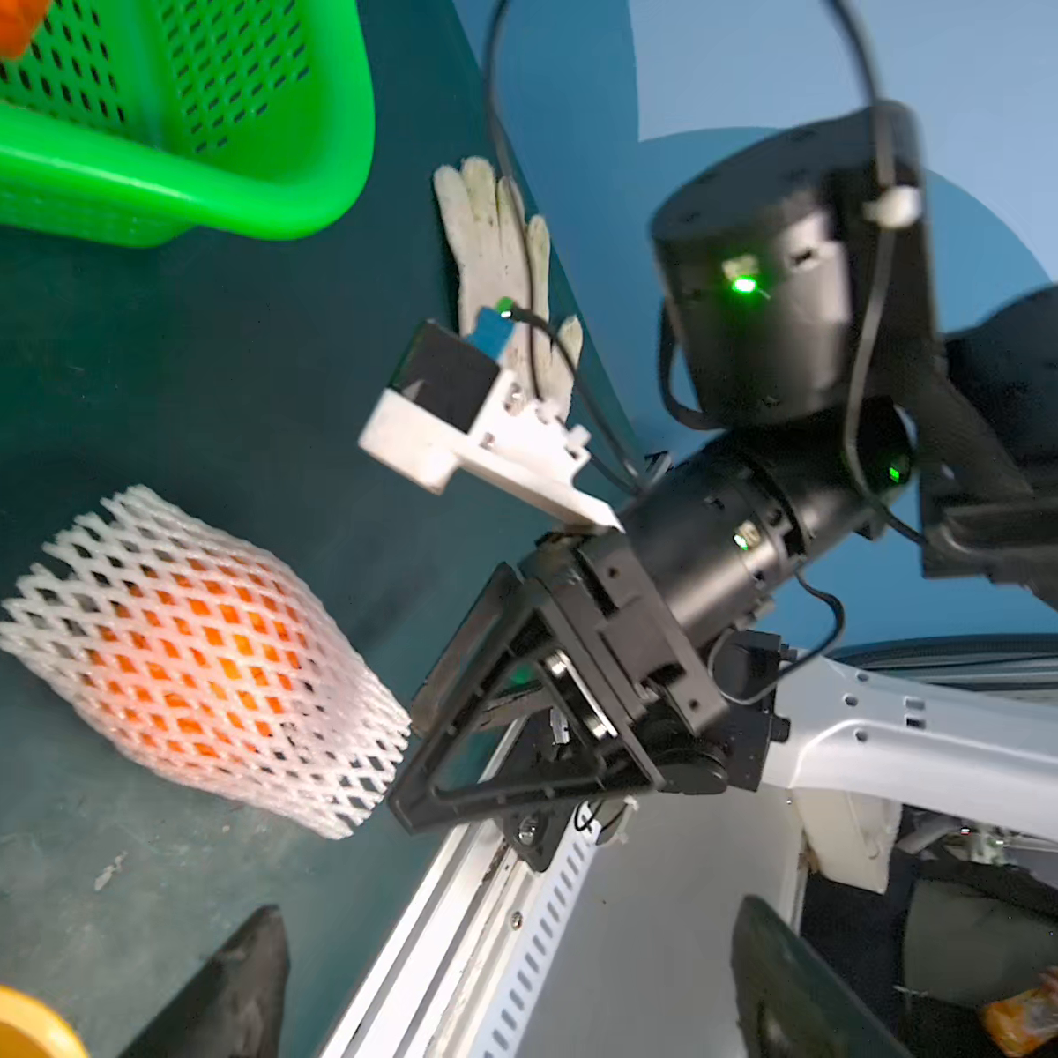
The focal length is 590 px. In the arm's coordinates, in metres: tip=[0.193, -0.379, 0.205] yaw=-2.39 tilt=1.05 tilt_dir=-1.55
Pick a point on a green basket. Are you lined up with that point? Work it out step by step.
Green basket: pixel (174, 115)
Spot straight below the gripper: (115, 799)
Gap right in the picture ~ -0.019 m, ignoring height (the point only appears right of the landing spot because of the viewpoint)
Gap up in the picture ~ 0.256 m
Picture right, in the arm's axes = (cos(yaw), sin(yaw)) = (cos(-2.39), sin(-2.39)) = (-0.731, -0.683)
Picture up, in the arm's axes = (-sin(yaw), cos(yaw)) = (0.683, -0.731)
Move = gap right * picture right + gap up * picture up = -0.019 * (-0.731, -0.683) + 0.256 * (0.683, -0.731) = (0.189, -0.174) m
New position = tip + move = (0.193, -0.379) + (0.189, -0.174) = (0.382, -0.553) m
Length of the move = sqrt(0.189**2 + (-0.174)**2) = 0.257 m
Lined up (within 0.02 m)? 0.257 >= 0.02, so no
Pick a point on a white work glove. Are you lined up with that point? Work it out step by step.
White work glove: pixel (480, 204)
Spot straight below the gripper: (115, 799)
Gap right in the picture ~ 0.165 m
Gap up in the picture ~ 0.345 m
Picture right, in the arm's axes = (cos(yaw), sin(yaw)) = (cos(-2.39), sin(-2.39)) = (-0.731, -0.683)
Picture up, in the arm's axes = (-sin(yaw), cos(yaw)) = (0.683, -0.731)
Move = gap right * picture right + gap up * picture up = 0.165 * (-0.731, -0.683) + 0.345 * (0.683, -0.731) = (0.115, -0.365) m
New position = tip + move = (0.193, -0.379) + (0.115, -0.365) = (0.308, -0.744) m
Length of the move = sqrt(0.115**2 + (-0.365)**2) = 0.383 m
Lined up (within 0.02 m)? 0.383 >= 0.02, so no
